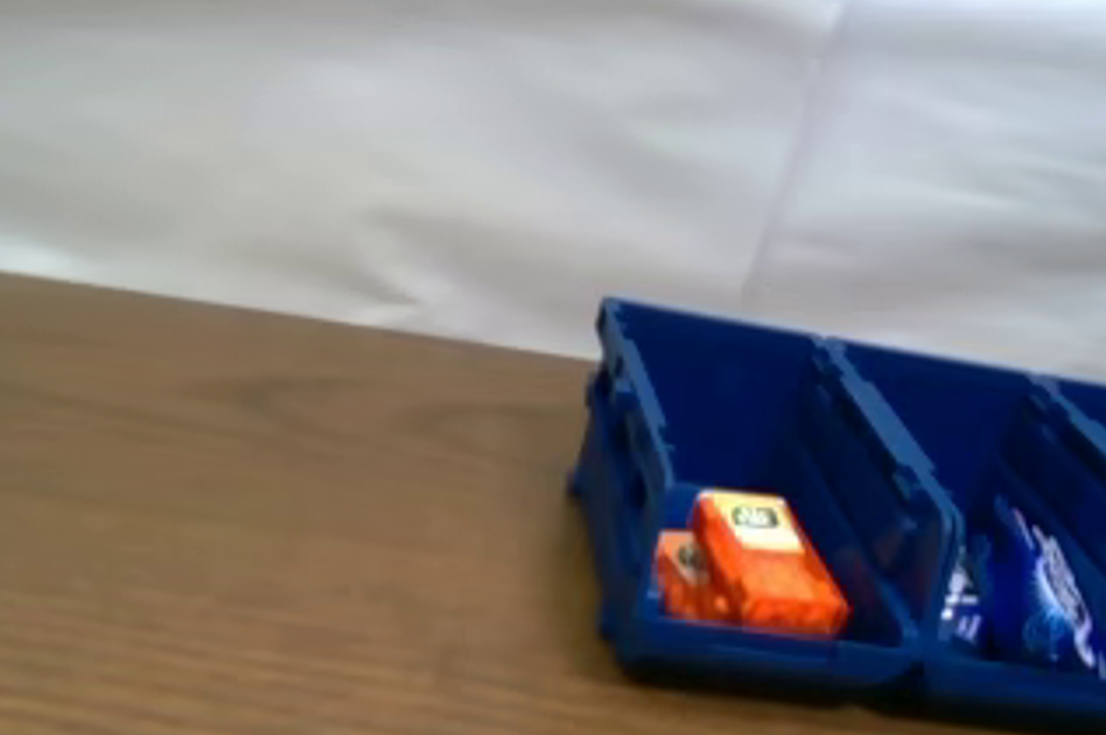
Input: Depth of the orange candy @ (761, 561) from the viewer? (in millimetres)
Output: I'd say 388 mm.
Input: I'm curious how long the orange candy @ (761, 561) is. (in millimetres)
Output: It comes to about 60 mm.
